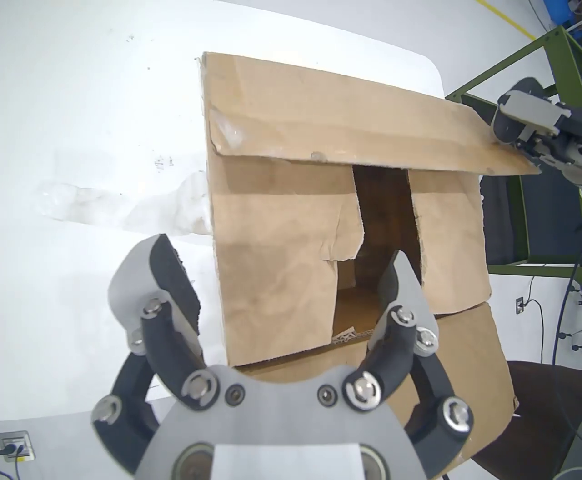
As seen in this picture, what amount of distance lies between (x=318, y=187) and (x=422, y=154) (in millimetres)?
91

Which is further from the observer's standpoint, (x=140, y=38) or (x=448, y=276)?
(x=140, y=38)

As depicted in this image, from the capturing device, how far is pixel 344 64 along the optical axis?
1.274 ft

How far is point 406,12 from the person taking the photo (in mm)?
1359

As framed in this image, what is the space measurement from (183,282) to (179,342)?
3.7cm

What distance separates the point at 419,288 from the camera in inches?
3.79

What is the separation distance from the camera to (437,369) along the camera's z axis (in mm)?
75

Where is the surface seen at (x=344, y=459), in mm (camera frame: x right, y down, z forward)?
(15, 52, 48)

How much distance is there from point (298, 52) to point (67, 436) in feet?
2.168

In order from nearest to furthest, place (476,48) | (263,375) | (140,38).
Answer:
1. (263,375)
2. (140,38)
3. (476,48)

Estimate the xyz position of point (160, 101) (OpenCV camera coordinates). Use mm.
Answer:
(-172, -198, 292)

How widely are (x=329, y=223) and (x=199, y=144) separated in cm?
24.1

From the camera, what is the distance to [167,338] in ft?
0.225

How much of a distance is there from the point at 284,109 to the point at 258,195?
0.068m

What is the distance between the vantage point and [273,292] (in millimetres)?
163

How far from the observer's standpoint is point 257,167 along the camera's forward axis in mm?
163

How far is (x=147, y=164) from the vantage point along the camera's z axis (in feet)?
0.935

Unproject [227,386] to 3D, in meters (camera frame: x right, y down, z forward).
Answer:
(-0.016, 0.041, 0.061)

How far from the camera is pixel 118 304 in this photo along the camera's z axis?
79 millimetres

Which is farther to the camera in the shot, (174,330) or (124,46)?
(124,46)

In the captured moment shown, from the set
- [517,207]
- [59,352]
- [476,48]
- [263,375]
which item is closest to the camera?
[263,375]

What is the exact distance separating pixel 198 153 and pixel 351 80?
21.7 centimetres

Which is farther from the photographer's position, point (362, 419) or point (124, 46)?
point (124, 46)
